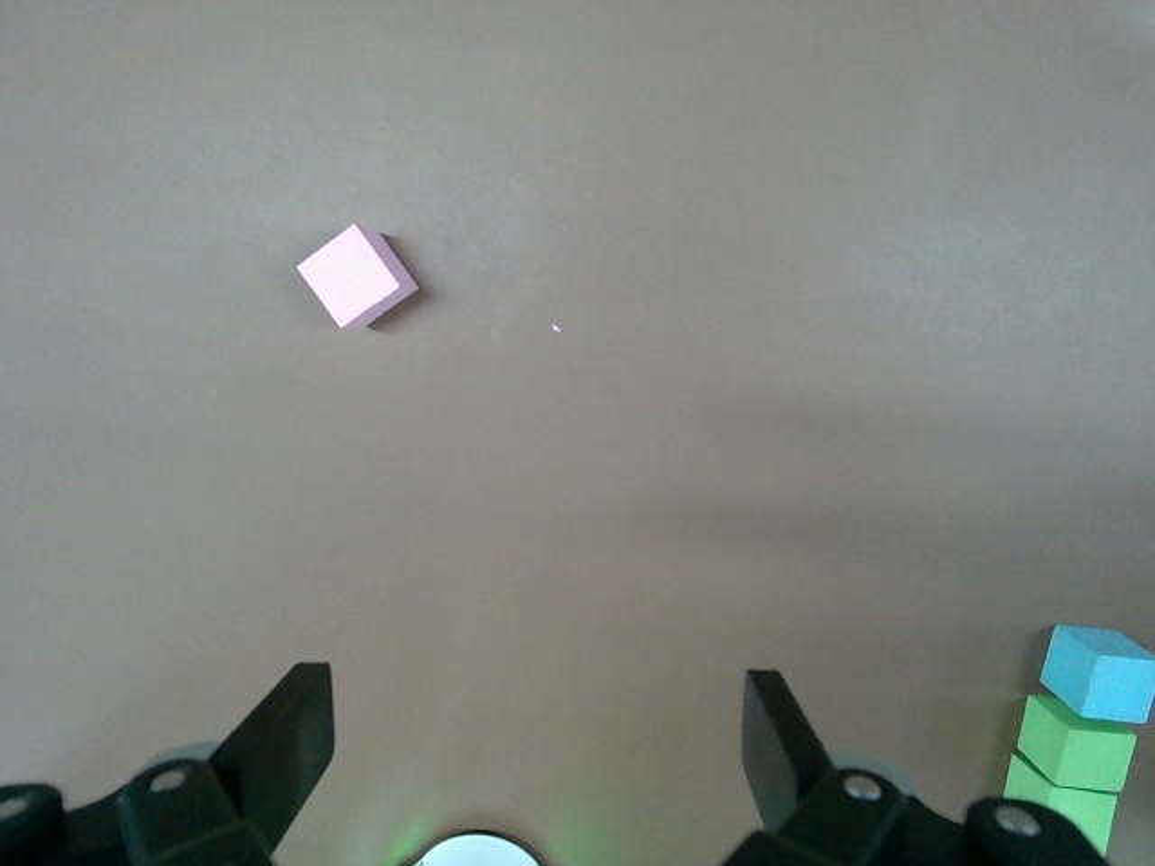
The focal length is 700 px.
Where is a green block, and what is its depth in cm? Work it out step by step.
Location: (1080, 753)
Edge pixels: (1063, 785), (1082, 719)
Apparent size = √((1082 - 1063)² + (785 - 719)²) = 69 px
Physical size ≈ 6.4 cm
Distance = focal length · physical size / apparent size = 700 · 6.4 / 69 = 64.9 cm
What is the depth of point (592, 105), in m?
0.58
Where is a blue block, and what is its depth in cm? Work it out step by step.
Location: (1096, 668)
Edge pixels: (1094, 719), (1104, 631)
Apparent size = √((1104 - 1094)² + (719 - 631)²) = 89 px
Physical size ≈ 8.1 cm
Distance = focal length · physical size / apparent size = 700 · 8.1 / 89 = 63.7 cm
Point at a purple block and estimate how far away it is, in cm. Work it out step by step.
Location: (354, 271)
Edge pixels: (331, 240), (383, 313)
Apparent size = √((383 - 331)² + (313 - 240)²) = 90 px
Physical size ≈ 6.9 cm
Distance = focal length · physical size / apparent size = 700 · 6.9 / 90 = 53.7 cm
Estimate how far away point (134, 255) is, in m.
0.62
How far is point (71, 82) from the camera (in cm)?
59.1
